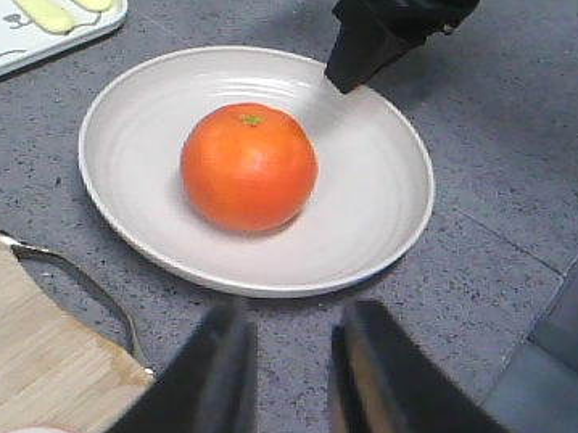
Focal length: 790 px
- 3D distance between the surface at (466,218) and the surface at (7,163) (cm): 26.3
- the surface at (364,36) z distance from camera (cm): 45.5
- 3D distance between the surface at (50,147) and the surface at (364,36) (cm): 19.2
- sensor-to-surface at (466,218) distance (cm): 46.6
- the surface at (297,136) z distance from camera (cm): 41.1
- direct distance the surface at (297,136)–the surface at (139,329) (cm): 12.6
